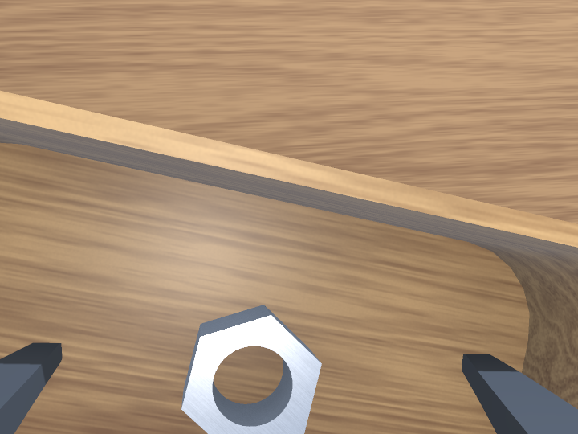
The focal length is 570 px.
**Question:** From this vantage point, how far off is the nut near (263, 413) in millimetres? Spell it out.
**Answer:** one hundred eighty-one millimetres

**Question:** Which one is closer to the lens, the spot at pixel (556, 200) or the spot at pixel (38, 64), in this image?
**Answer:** the spot at pixel (38, 64)

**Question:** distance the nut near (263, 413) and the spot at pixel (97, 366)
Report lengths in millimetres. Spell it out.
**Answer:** fifty-six millimetres

